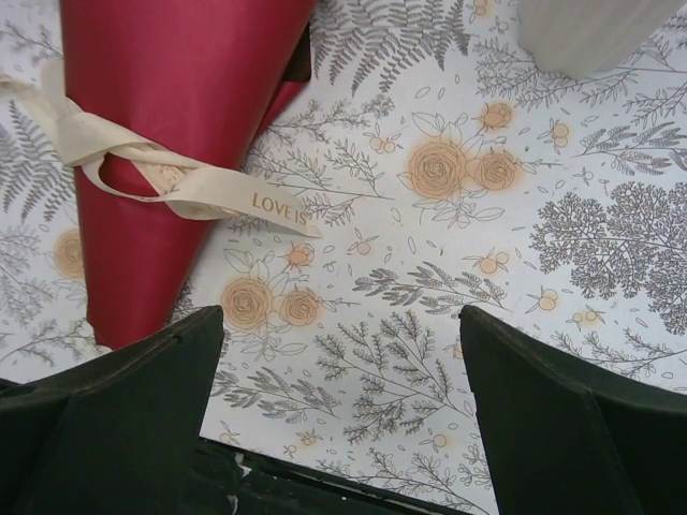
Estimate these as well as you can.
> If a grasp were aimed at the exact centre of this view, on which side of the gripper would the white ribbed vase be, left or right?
Right
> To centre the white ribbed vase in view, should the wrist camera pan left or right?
Right
